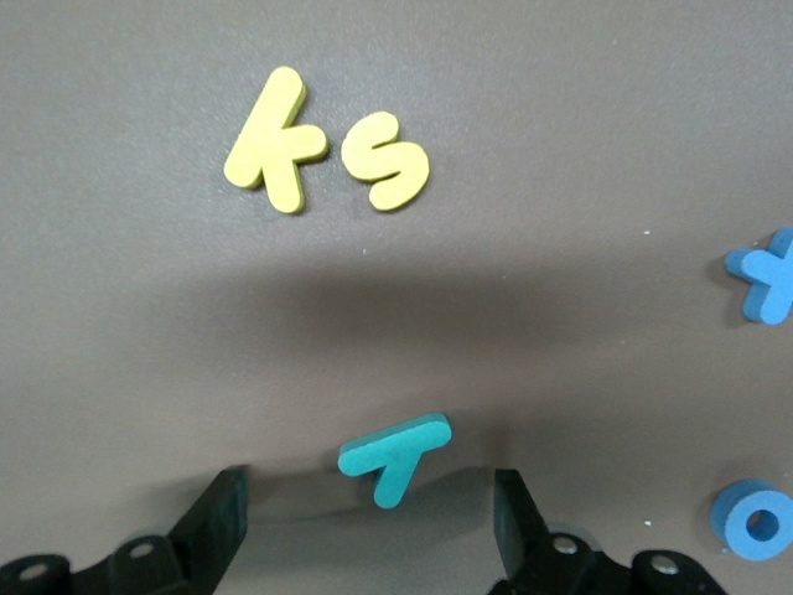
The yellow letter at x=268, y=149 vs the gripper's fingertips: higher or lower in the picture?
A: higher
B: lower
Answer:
A
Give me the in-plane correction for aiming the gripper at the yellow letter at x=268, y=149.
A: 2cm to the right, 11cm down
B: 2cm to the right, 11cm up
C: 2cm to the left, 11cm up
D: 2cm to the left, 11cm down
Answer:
C
